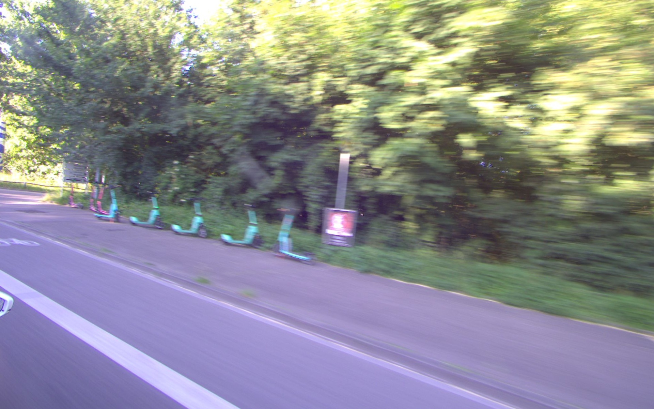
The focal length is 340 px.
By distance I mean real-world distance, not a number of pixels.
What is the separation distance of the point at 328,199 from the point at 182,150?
778 cm

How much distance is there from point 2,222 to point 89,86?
498 cm

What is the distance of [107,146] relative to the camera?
13.3m

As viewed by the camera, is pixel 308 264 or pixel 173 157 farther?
pixel 173 157

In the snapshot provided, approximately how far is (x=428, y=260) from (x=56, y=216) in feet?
40.0

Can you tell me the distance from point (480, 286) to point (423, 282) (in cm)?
108

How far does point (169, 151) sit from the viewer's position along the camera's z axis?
46.8ft

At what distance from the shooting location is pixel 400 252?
29.1 feet

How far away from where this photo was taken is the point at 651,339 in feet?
16.6

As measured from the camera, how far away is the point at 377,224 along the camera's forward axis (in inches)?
369

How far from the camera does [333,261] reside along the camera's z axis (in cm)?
813

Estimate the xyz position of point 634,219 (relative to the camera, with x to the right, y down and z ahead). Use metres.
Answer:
(5.87, 0.10, 6.45)

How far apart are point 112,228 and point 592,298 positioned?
1222cm

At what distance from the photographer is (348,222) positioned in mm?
8439

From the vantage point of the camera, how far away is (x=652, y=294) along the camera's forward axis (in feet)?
20.4

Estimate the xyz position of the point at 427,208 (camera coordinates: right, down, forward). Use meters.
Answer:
(2.57, -0.13, 8.71)

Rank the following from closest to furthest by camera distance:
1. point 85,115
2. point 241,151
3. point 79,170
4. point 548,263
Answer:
1. point 548,263
2. point 241,151
3. point 85,115
4. point 79,170

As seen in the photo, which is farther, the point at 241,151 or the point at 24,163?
the point at 24,163

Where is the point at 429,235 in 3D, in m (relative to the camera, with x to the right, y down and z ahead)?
(2.69, 0.56, 9.00)

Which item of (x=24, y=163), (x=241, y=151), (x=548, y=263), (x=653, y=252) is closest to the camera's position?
(x=653, y=252)

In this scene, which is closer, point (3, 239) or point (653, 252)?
point (653, 252)

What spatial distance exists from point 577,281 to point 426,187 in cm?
349

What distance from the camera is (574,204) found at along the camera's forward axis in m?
6.40
